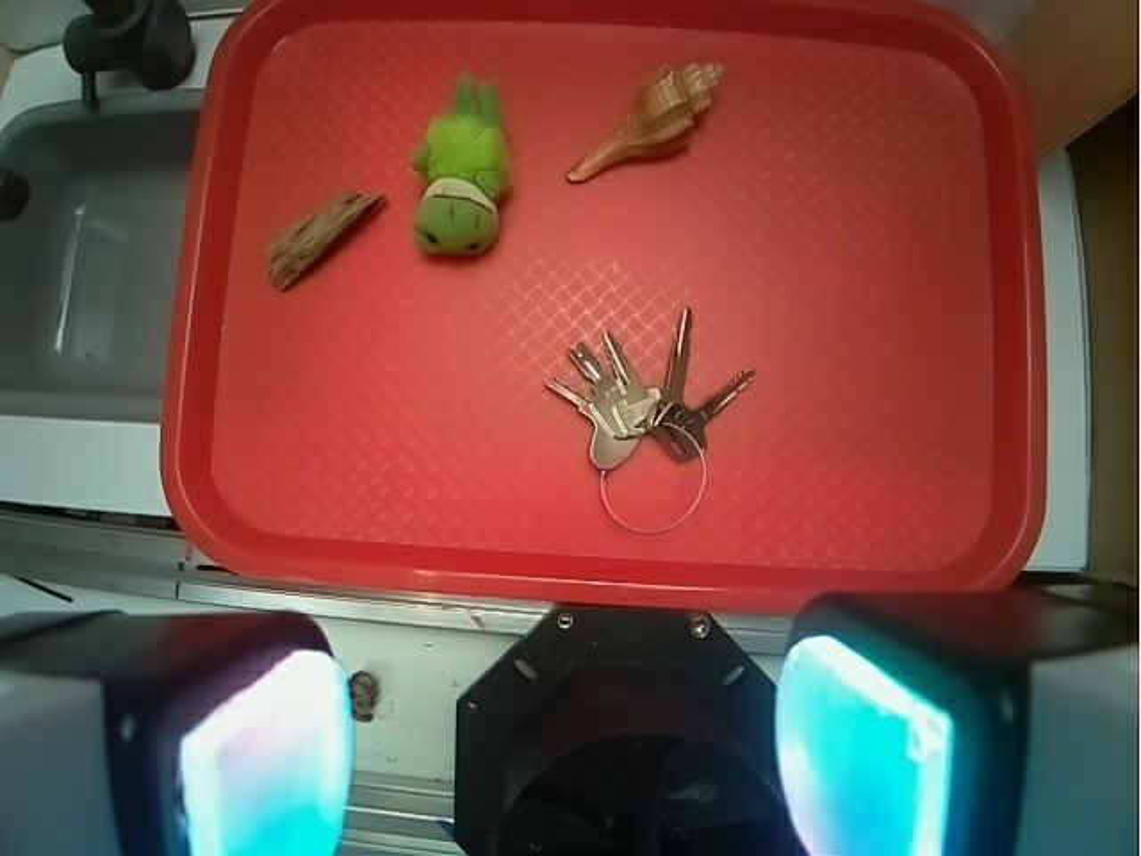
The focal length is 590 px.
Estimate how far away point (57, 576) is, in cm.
28.7
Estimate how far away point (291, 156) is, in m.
0.284
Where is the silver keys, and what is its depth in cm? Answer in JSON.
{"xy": [639, 411], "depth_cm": 26.8}
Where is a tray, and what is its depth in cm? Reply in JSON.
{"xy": [357, 411], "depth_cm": 27.6}
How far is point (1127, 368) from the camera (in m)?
0.254
